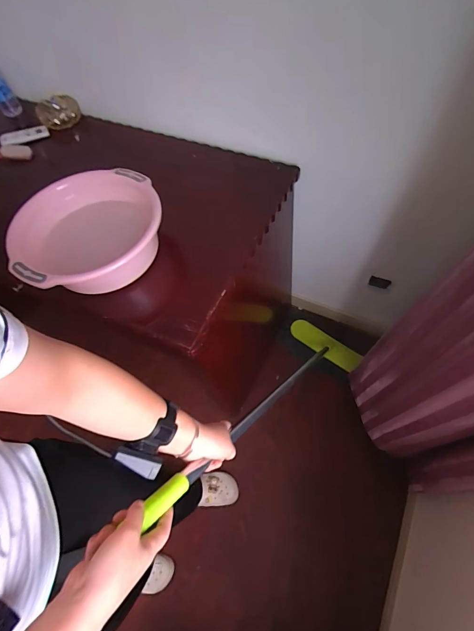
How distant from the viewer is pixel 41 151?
4.145 feet

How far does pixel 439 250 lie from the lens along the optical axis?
958 mm

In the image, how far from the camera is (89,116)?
1.080m

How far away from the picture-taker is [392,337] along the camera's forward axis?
0.847m

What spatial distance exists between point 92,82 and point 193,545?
1426mm

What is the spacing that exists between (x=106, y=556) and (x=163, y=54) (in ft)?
2.899

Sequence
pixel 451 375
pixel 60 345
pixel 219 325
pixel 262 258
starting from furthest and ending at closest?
1. pixel 219 325
2. pixel 262 258
3. pixel 451 375
4. pixel 60 345

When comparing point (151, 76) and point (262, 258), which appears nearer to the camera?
point (151, 76)

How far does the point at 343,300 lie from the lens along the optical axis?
1.316 meters

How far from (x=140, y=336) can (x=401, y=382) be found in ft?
2.176

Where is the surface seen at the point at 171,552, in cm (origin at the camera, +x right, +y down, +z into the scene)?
(-19.9, 75.7, 109.2)

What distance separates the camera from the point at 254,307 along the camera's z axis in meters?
1.481

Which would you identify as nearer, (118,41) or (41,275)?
(41,275)

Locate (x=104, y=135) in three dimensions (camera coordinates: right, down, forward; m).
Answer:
(-0.417, -0.582, 1.092)

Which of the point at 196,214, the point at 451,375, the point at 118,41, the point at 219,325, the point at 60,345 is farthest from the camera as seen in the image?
the point at 219,325

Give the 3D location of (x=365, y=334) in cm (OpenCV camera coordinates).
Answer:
(57.9, 8.1, 142.1)

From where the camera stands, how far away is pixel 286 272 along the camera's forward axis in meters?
1.345

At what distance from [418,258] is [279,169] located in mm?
532

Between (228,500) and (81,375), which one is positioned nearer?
(81,375)

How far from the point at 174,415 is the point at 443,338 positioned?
53.5cm

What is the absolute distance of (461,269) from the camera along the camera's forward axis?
0.558m

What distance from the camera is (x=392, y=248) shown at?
3.405ft

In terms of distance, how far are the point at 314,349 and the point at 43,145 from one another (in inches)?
49.97
